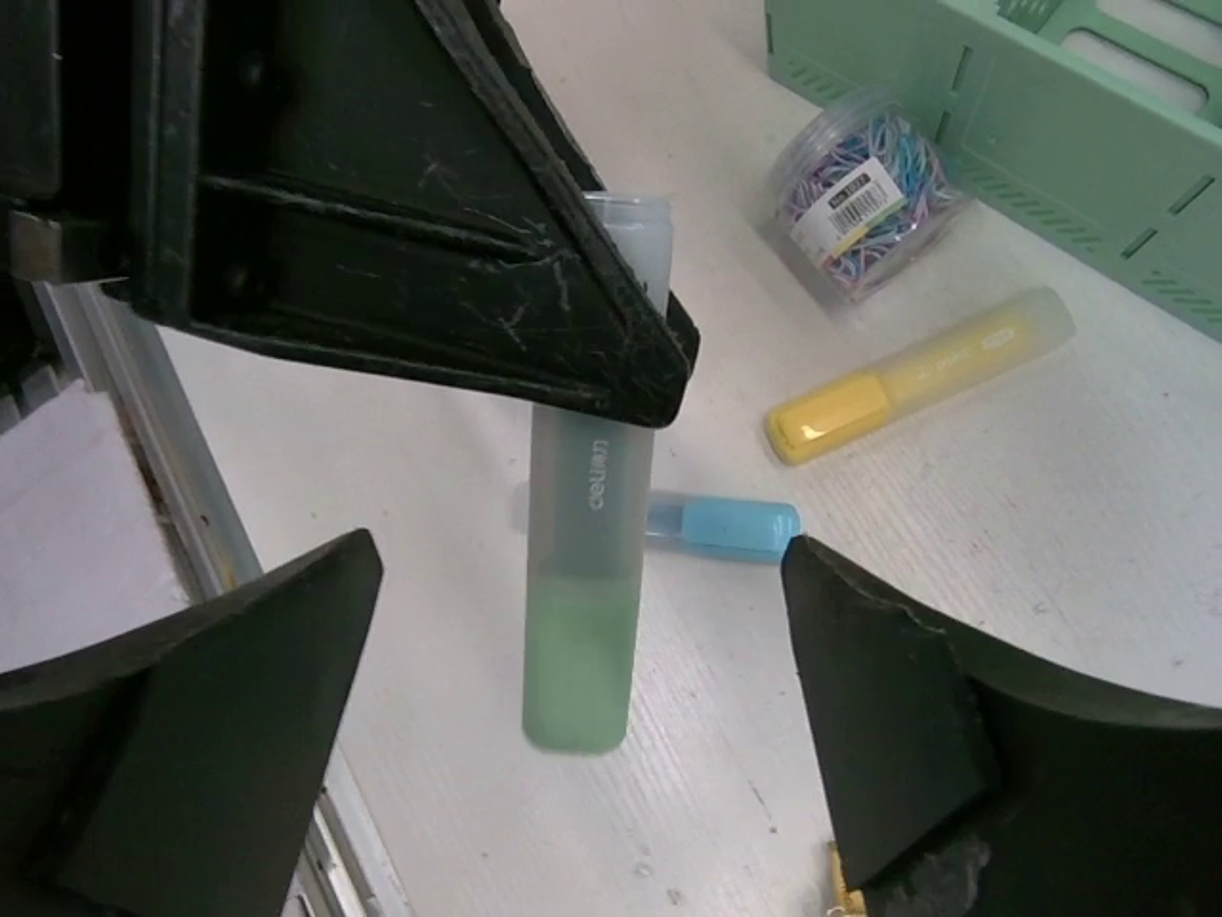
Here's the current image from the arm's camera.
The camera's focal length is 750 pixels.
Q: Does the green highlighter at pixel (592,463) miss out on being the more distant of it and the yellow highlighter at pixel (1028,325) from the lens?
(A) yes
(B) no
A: A
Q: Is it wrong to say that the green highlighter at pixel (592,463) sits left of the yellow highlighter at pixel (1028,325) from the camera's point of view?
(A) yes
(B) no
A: B
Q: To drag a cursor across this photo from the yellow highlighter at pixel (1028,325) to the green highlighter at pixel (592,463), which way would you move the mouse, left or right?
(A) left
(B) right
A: A
